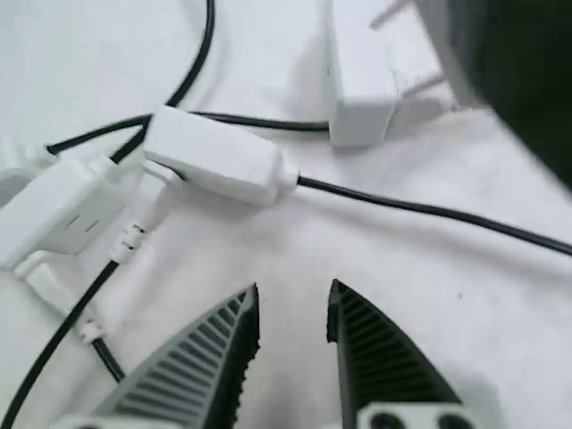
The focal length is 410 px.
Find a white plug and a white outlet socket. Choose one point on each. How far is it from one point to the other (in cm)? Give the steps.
White plug: at (220, 162), depth ≈ 13.0 cm
White outlet socket: at (53, 209), depth ≈ 14.1 cm
Difference in the image plane ≈ 6.1 cm
Depth difference = 14.1 - 13.0 = 1.1 cm
Distance = √(difference in the image plane² + depth difference²) = √(6.1² + 1.1²) = 6.2 cm
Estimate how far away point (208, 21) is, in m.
0.148
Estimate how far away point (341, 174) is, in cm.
13.9
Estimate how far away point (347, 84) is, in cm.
12.8
